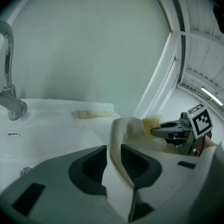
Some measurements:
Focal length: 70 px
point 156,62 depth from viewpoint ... 0.765 m
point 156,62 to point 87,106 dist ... 1.200 m
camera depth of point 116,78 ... 0.535 m
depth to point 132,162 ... 0.067 m
